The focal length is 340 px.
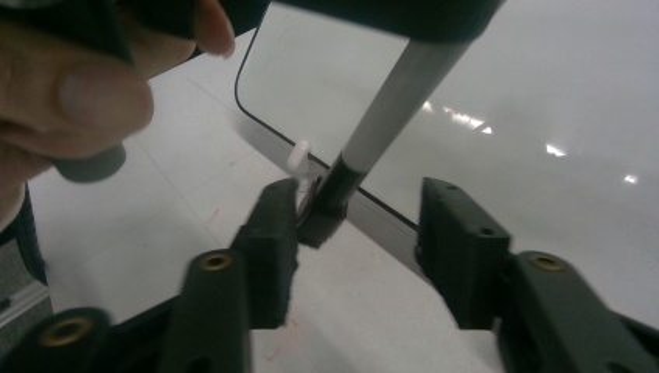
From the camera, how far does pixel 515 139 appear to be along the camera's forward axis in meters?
0.155

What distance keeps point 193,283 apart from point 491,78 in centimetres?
16.4

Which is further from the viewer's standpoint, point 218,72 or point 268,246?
point 218,72

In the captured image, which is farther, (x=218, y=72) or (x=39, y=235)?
(x=218, y=72)

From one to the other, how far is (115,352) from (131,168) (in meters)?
0.303

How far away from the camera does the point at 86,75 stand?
2.59 inches

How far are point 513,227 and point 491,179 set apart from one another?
2.4 centimetres

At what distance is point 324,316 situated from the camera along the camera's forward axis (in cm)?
18.7

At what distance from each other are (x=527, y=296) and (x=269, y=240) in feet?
0.164

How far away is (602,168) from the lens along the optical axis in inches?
5.24

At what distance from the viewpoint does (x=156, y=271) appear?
22.9cm

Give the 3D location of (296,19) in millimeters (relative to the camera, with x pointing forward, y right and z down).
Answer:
(264, -26, -131)

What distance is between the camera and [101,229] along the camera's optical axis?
267 millimetres

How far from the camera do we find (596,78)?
0.457 ft

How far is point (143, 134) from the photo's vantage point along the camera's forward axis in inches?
13.88

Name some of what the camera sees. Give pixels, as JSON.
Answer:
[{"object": "marker", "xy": [389, 109]}]

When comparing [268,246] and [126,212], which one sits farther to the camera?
[126,212]

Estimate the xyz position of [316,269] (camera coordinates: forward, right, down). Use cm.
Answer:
(20.8, -0.8, 5.1)
